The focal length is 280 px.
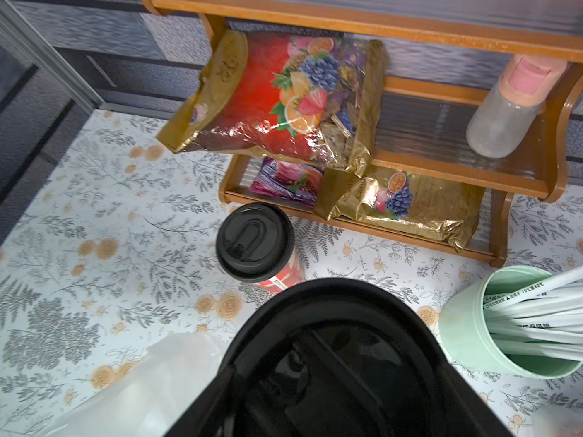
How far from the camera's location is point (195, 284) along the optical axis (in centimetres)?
50.4

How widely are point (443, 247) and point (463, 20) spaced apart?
29.1 cm

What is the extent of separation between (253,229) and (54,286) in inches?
17.54

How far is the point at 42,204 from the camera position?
635 millimetres

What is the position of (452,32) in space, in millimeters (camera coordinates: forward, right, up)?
(231, 144, 155)

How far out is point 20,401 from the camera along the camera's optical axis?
18.97 inches

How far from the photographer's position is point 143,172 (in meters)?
0.625

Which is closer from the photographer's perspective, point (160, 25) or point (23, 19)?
point (160, 25)

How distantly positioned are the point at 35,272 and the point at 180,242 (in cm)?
25.8

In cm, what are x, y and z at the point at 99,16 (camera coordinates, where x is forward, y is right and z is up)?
(54.6, -32.6, 32.7)

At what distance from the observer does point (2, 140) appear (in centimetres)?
64.0

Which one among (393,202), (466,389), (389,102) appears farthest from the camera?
(393,202)

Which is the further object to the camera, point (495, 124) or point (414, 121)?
point (414, 121)

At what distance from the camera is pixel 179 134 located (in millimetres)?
382

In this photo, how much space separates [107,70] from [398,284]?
0.722 metres

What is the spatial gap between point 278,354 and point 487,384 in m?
0.429

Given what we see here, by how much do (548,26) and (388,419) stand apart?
331 mm

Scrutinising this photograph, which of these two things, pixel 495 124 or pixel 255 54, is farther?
pixel 255 54

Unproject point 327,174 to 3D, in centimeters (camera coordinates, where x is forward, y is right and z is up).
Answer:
(49.5, 6.8, 7.3)

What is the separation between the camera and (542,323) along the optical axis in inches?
10.56

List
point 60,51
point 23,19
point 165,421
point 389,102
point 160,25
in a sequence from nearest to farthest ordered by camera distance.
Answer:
point 165,421 → point 389,102 → point 160,25 → point 23,19 → point 60,51

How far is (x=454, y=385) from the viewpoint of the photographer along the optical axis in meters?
0.075

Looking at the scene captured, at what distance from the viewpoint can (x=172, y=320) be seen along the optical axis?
486 mm
